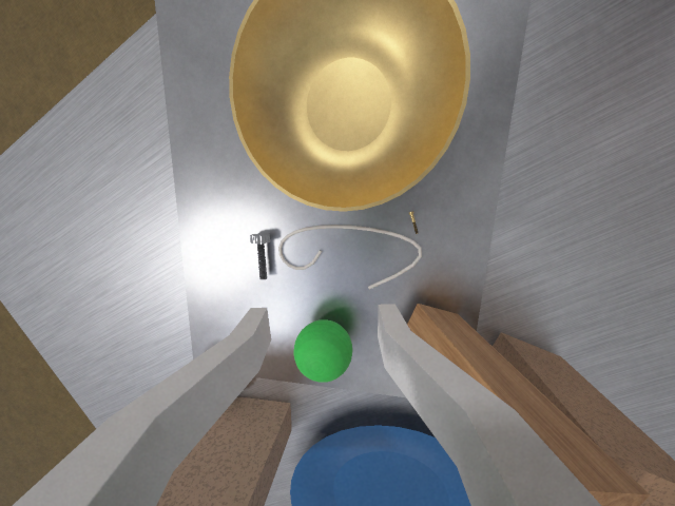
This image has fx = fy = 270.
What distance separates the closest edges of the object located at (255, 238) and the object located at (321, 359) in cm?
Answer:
6.2
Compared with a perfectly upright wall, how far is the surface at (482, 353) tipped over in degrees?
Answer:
0
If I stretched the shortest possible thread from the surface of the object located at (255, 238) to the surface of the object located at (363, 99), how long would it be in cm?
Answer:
5.7
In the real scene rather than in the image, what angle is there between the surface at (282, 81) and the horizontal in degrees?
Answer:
36
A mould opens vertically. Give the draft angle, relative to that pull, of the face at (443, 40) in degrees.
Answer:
35
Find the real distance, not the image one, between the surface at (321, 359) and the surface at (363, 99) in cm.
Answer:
22.5
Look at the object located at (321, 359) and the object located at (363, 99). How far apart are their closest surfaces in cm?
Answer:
10.8
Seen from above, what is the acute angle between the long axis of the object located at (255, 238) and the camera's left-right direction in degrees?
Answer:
89
